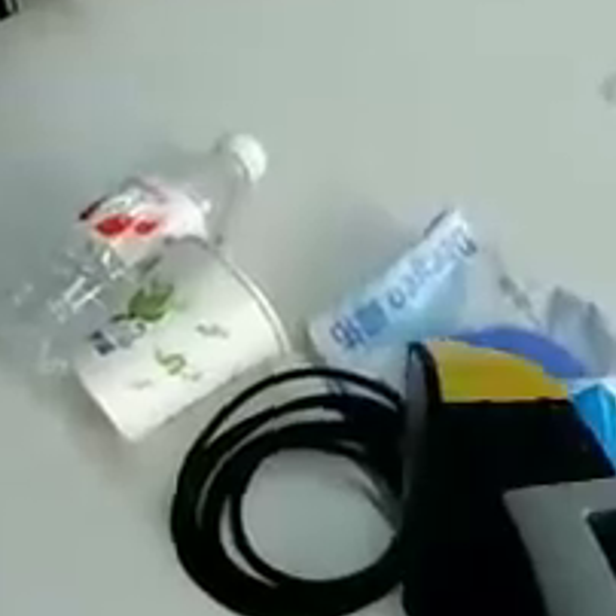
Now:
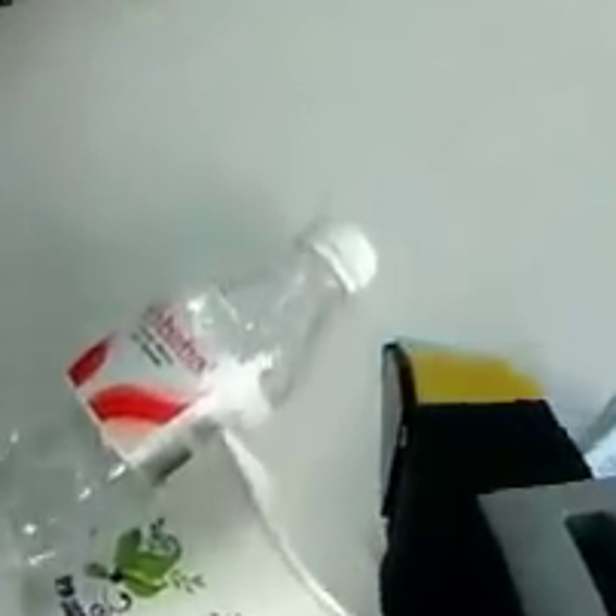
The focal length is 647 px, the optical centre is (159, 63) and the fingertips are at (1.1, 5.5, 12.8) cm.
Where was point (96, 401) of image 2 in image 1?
[100, 225]
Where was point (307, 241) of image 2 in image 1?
[222, 147]
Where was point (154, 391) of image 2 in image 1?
[138, 216]
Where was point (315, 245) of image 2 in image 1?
[228, 147]
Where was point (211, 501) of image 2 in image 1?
[187, 259]
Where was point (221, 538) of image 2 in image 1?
[198, 275]
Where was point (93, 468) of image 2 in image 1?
[101, 273]
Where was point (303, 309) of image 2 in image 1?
[222, 182]
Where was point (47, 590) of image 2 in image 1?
[81, 341]
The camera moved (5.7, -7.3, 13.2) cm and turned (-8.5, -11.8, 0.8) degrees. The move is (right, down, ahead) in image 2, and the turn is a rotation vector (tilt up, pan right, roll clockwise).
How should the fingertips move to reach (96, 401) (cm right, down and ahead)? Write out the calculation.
Match in image 1: (100, 225)
Lens distortion: too large to triangulate
Depth: about 18.2 cm
Right of the camera: about -2.0 cm
Down from the camera: about 10.6 cm
From the fingertips = (right, down, depth) - fingertips = (-2.0, 10.6, 18.2) - (1.1, 5.5, 12.8) = (-3.1, 5.1, 5.4) cm
Between the fingers? no
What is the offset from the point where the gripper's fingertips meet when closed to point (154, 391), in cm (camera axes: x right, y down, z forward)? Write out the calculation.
Match in image 1: (138, 216)
Lens distortion: too large to triangulate
Depth: about 18.1 cm
Right of the camera: about -0.2 cm
Down from the camera: about 10.1 cm
From the fingertips = (right, down, depth) - fingertips = (-0.2, 10.1, 18.1) - (1.1, 5.5, 12.8) = (-1.3, 4.6, 5.3) cm
Between the fingers? no
